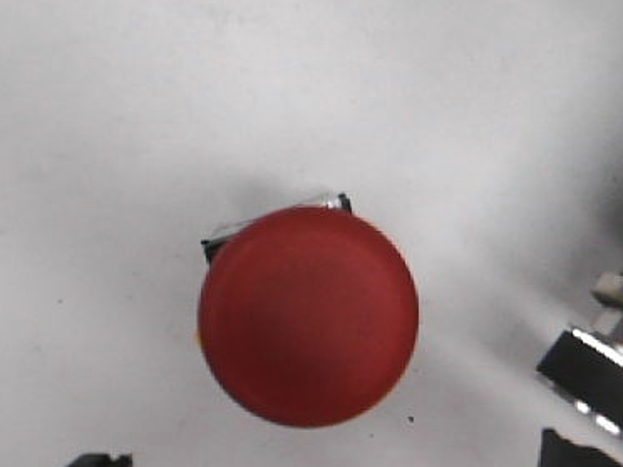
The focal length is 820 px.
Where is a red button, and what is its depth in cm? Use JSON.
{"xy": [308, 302], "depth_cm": 14.0}
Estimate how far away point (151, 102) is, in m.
0.20
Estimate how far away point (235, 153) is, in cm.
20.7
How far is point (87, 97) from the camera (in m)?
0.20
